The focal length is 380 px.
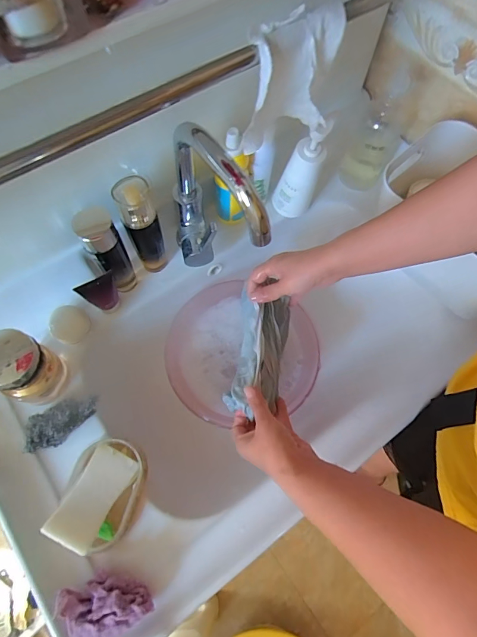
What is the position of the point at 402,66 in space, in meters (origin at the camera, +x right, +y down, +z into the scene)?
(0.262, -0.402, 0.599)

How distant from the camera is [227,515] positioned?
0.47 m

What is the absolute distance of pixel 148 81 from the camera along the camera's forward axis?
37.8cm

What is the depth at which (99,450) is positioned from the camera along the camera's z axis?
1.500ft

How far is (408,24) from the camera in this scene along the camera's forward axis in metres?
0.56

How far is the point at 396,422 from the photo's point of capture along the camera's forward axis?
50.2 centimetres

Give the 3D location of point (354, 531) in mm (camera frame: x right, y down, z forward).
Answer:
(91, 168, 296)

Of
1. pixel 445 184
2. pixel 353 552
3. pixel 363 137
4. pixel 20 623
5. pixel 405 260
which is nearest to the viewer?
pixel 353 552

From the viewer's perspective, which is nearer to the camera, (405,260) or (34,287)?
(405,260)

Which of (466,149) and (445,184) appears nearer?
(445,184)

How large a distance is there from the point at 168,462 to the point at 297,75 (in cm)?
58.7

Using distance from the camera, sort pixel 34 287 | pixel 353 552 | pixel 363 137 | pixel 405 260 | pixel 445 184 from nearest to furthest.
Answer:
1. pixel 353 552
2. pixel 445 184
3. pixel 405 260
4. pixel 34 287
5. pixel 363 137

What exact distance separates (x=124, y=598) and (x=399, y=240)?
48.2cm

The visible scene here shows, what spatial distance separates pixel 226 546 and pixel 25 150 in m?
0.46

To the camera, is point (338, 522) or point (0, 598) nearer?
point (338, 522)

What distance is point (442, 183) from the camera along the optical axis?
1.198 ft

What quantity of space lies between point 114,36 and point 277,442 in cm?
38.1

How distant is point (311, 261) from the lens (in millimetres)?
456

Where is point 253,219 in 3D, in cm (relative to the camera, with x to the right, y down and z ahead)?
(1.6, -10.6, 40.4)

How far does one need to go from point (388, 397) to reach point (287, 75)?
0.43 m

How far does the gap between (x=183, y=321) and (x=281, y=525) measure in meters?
0.33

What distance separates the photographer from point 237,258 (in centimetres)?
63.5

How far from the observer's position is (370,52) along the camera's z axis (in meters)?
0.61
